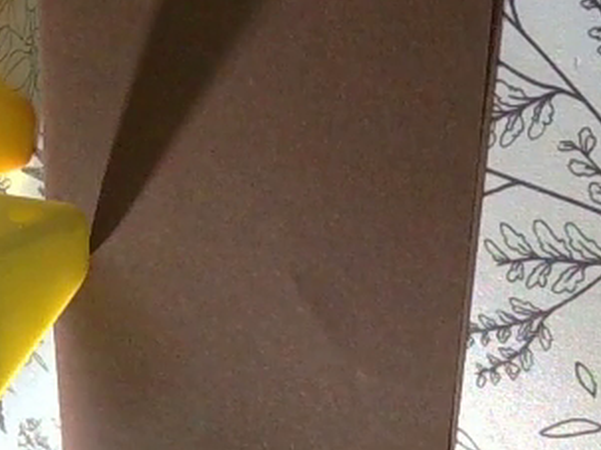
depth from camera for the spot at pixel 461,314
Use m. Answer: 0.115 meters
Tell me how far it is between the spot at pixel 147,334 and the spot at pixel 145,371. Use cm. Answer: 0.9 centimeters
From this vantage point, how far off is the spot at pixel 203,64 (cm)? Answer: 13.5 centimeters
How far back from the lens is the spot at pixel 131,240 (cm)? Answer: 15.6 centimeters
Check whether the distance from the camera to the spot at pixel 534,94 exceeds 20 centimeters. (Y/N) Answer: N
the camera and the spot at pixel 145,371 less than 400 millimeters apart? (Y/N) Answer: Y
